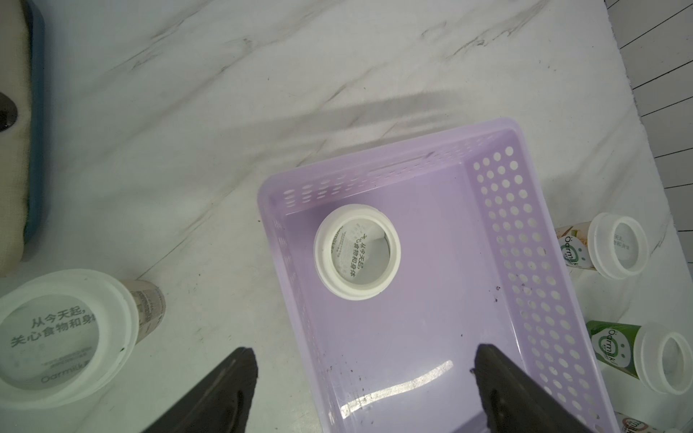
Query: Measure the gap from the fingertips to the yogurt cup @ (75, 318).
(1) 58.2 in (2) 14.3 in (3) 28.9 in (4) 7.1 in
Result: 4
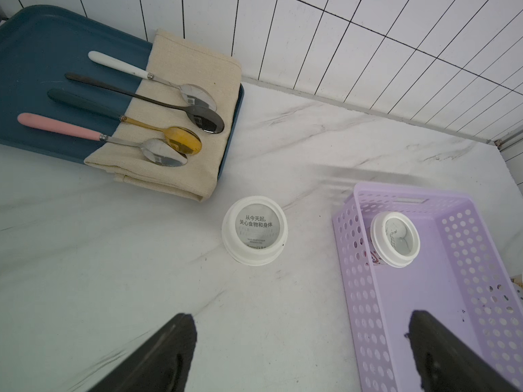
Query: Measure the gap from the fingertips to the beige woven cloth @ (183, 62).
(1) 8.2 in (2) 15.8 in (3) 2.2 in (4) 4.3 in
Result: 2
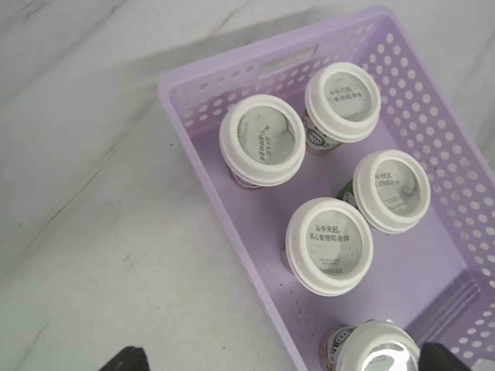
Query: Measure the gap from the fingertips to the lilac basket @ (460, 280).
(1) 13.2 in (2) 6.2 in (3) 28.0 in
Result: 1
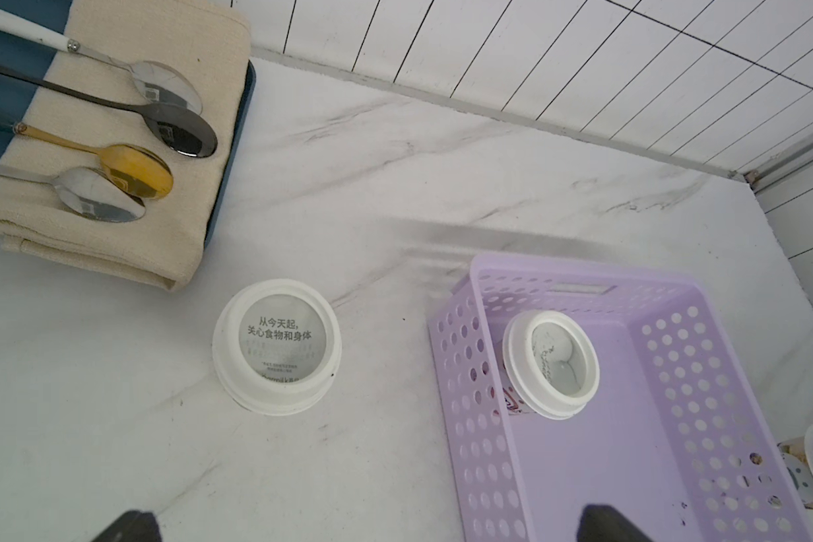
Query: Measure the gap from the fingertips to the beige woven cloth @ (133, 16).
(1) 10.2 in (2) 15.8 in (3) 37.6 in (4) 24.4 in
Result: 2
